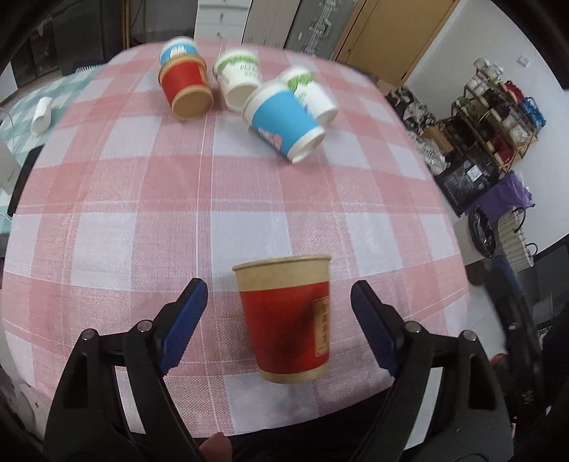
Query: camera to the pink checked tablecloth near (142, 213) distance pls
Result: 0.187 meters.
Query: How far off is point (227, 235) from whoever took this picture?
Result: 0.201 meters.
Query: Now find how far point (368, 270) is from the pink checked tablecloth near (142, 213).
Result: 0.245 meters.
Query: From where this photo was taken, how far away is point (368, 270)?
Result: 0.224 meters.
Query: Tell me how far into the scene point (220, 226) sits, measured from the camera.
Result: 0.203 meters.
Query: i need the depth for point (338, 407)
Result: 0.151 meters.
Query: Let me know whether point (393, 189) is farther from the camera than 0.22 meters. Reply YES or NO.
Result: YES.
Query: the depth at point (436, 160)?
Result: 1.149 meters.
